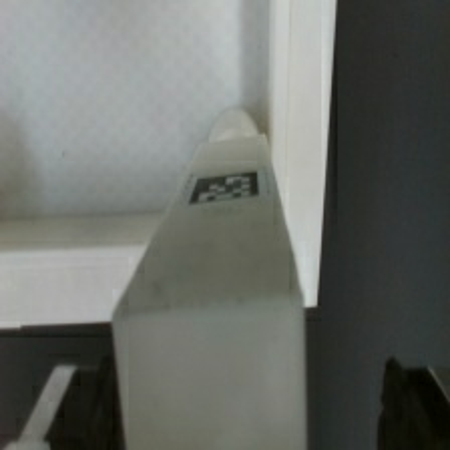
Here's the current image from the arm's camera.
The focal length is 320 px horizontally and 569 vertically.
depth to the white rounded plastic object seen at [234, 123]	0.16 metres.
